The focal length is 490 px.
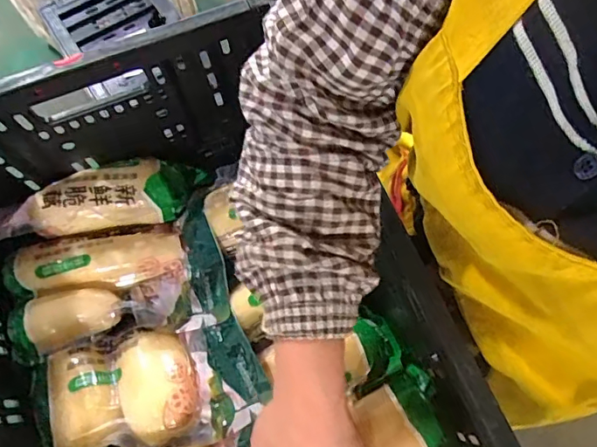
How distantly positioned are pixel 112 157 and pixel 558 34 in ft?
1.603

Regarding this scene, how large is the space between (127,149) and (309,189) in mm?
330

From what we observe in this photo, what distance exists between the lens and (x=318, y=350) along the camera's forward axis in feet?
1.052

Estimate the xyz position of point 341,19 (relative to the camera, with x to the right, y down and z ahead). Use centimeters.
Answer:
(2.2, -10.6, 25.4)

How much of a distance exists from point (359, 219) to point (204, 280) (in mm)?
252

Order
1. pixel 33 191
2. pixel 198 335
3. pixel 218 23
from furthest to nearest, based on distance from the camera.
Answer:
pixel 33 191, pixel 198 335, pixel 218 23

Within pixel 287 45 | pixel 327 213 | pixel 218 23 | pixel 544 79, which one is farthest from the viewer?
pixel 218 23

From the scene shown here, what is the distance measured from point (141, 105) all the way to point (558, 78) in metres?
0.414

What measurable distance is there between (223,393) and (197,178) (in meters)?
0.252

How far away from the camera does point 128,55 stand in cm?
44.0

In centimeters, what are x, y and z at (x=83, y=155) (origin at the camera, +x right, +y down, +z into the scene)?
(-22.8, -7.2, 53.8)

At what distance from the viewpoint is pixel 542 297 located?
0.767 ft

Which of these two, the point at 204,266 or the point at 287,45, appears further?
the point at 204,266

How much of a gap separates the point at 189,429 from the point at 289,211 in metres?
0.278

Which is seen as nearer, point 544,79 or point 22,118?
point 544,79

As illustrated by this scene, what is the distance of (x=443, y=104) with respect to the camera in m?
0.215

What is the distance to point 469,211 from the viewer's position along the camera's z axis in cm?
22.2

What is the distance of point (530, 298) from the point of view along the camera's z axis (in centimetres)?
24.4

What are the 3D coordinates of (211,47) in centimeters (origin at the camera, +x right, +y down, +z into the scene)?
(-8.1, -16.7, 47.0)

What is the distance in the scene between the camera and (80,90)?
0.459m

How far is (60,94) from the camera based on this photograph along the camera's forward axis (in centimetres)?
45.3

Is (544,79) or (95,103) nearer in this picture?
(544,79)

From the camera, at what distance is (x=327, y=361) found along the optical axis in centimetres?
32.0
